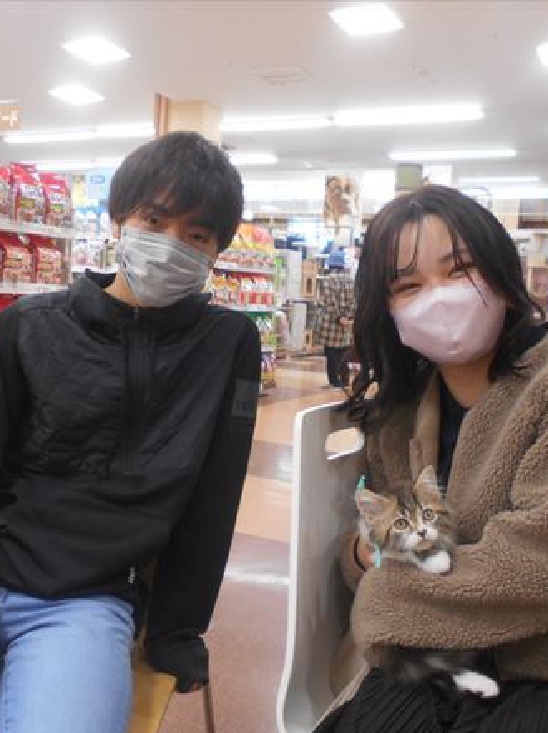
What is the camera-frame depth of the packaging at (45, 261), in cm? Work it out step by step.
Edges: (42, 238), (48, 285)
True size parallel to the image plane ~ 32.5 cm
Size in the image = sqrt((48 - 42)**2 + (285 - 238)**2) = 47 px
Focal length ~ 750 px
Distance from the camera = focal length * true size / size in the image = 750 * 32.5 / 47 = 518.6 cm
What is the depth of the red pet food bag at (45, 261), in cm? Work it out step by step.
Edges: (47, 239), (47, 284)
True size parallel to the image plane ~ 31.1 cm
Size in the image = 284 - 239 = 45 px
Distance from the camera = focal length * true size / size in the image = 750 * 31.1 / 45 = 518.3 cm
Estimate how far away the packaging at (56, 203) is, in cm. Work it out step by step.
Edges: (52, 173), (60, 226)
True size parallel to the image plane ~ 36.6 cm
Size in the image = sqrt((60 - 52)**2 + (226 - 173)**2) = 54 px
Distance from the camera = focal length * true size / size in the image = 750 * 36.6 / 54 = 508.3 cm
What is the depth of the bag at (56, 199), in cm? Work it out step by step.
Edges: (53, 173), (61, 226)
True size parallel to the image plane ~ 36.3 cm
Size in the image = sqrt((61 - 53)**2 + (226 - 173)**2) = 54 px
Distance from the camera = focal length * true size / size in the image = 750 * 36.3 / 54 = 504.2 cm
